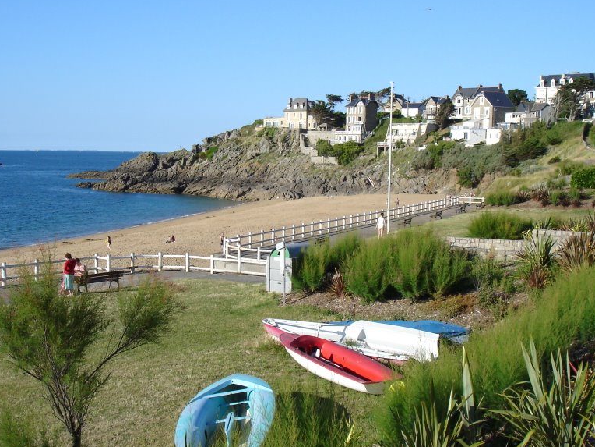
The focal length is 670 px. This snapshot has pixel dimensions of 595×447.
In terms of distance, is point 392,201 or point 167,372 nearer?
point 167,372

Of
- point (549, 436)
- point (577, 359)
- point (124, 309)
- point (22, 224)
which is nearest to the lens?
point (549, 436)

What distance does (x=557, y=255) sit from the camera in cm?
1803

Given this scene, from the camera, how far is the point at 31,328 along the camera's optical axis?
766 cm

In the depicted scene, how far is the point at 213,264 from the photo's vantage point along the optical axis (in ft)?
80.2

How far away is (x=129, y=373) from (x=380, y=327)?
5032mm

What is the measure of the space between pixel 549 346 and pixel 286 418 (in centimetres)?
477

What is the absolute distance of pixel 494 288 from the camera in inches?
673

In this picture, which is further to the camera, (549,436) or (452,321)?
(452,321)

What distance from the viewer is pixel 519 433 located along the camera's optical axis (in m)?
7.67

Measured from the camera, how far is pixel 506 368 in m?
8.35

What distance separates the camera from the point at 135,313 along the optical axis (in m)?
8.70

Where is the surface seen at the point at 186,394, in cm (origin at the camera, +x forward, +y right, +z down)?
(1142, -191, 294)

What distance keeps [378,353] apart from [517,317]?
11.3 ft

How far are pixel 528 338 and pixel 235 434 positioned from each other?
184 inches

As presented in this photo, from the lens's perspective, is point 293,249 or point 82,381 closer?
point 82,381

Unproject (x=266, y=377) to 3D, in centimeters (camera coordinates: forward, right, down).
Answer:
(1212, -56, 280)

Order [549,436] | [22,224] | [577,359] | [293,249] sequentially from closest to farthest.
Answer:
[549,436] < [577,359] < [293,249] < [22,224]

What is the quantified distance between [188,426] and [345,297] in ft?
33.5

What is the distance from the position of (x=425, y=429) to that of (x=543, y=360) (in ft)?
11.0

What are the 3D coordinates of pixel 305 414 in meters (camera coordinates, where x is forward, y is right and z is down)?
(6.45, 0.08, 1.86)

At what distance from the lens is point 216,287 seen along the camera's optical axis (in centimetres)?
2129

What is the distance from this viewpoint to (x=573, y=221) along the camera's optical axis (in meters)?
22.6
